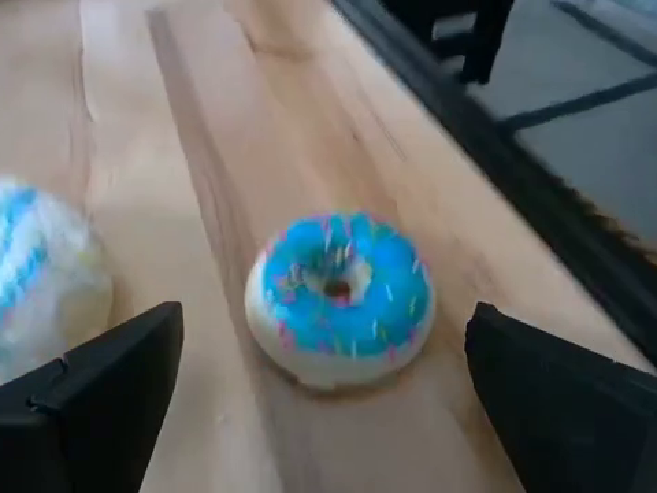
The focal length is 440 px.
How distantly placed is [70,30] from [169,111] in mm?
117

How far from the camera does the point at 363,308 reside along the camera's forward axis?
0.11 meters

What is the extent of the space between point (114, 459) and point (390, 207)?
0.11m

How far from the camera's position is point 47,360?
0.305 feet

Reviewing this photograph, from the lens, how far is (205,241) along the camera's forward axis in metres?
0.14

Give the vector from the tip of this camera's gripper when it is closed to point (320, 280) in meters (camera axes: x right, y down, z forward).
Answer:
(-0.003, -0.011, 0.005)

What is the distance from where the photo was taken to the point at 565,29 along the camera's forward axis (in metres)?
1.51

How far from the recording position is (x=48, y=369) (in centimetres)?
6.6

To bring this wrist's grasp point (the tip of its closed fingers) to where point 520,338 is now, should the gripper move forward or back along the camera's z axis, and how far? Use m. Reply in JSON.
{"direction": "back", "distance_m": 0.020}

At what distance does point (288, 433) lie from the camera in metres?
0.11

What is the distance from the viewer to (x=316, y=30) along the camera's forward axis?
0.774ft

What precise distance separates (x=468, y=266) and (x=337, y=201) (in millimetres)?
48

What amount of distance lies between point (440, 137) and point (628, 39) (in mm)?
1686

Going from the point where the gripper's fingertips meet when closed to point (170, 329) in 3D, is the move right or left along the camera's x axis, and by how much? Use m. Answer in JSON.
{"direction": "left", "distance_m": 0.035}

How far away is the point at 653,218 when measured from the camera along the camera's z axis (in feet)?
3.29

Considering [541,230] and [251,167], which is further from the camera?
[251,167]

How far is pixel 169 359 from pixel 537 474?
0.08 metres

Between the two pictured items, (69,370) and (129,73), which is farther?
(129,73)

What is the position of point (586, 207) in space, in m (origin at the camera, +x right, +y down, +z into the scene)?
(0.083, -0.013, 0.150)

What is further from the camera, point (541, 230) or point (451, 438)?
point (541, 230)

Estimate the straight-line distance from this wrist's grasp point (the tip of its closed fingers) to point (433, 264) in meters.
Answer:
0.04

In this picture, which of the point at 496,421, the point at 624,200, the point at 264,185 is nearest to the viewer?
the point at 496,421

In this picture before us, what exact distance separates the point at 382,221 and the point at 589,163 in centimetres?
115.1

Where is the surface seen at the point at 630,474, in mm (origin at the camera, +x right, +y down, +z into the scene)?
(42, 32, 65)

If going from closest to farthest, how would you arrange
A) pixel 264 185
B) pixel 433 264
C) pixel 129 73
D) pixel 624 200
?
pixel 433 264 < pixel 264 185 < pixel 129 73 < pixel 624 200

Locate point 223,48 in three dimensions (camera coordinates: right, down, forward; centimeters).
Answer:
(-5.5, -10.3, 22.8)

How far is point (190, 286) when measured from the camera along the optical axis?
13.4 cm
